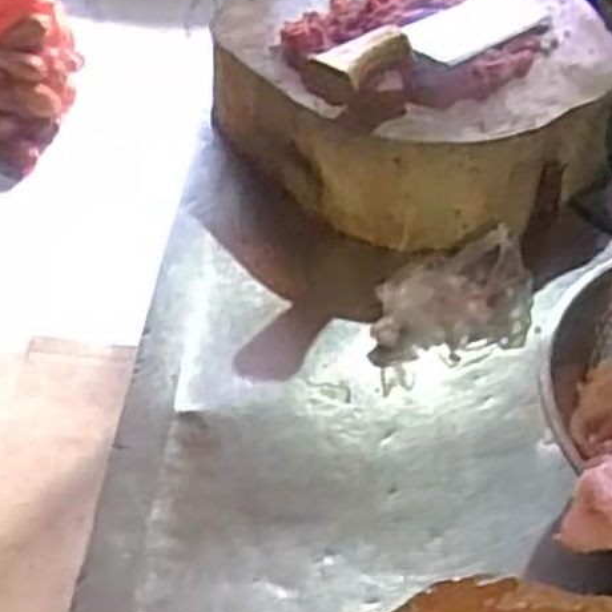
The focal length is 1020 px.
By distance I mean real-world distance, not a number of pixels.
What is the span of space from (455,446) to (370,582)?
145 millimetres

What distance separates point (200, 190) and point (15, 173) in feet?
5.11

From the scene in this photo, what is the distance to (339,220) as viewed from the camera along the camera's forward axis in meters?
0.99

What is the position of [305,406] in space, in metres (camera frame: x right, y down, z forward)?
(-0.001, 0.079, 0.795)

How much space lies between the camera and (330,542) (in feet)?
2.29

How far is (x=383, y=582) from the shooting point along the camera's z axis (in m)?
0.67

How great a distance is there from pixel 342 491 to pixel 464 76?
1.428ft

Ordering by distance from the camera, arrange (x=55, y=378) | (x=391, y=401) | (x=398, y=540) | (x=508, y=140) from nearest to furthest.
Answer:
(x=398, y=540), (x=391, y=401), (x=508, y=140), (x=55, y=378)

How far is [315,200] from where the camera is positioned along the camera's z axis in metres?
1.00

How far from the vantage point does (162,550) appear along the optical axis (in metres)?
0.68

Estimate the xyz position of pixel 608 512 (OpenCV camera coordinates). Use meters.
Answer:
(0.179, 0.122, 0.592)

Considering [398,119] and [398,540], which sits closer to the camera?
[398,540]

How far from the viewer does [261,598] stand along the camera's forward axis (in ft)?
2.16

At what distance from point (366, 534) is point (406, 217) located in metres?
0.34

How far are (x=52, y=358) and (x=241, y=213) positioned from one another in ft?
3.29

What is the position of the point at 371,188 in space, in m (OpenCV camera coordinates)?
(0.061, -0.109, 0.950)

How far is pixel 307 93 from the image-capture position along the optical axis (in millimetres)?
949

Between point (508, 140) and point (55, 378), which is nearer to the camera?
point (508, 140)

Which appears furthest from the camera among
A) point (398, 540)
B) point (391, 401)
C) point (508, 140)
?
point (508, 140)

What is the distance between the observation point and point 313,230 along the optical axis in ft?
3.31

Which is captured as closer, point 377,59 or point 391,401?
point 391,401

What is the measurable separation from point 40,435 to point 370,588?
3.951 feet

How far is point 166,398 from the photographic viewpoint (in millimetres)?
784
